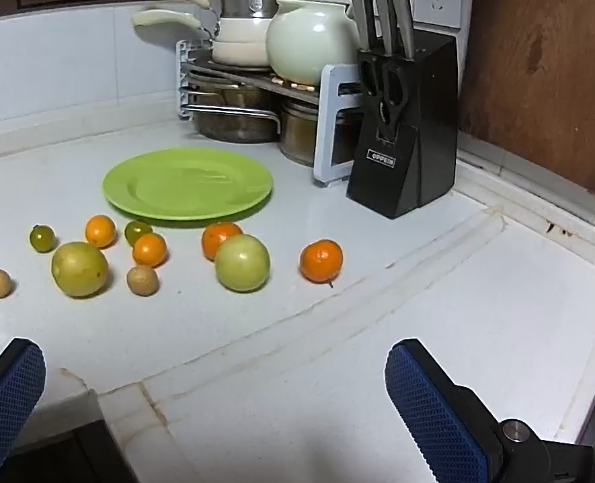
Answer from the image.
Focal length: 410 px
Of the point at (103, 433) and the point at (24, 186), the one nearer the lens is the point at (103, 433).
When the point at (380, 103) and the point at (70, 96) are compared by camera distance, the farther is the point at (70, 96).
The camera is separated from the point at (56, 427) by 24 centimetres.
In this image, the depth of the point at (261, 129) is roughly 70 centimetres.
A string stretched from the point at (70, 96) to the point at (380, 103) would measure 55 centimetres.
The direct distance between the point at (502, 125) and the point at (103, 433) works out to 57 centimetres.
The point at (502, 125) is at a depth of 51 centimetres.
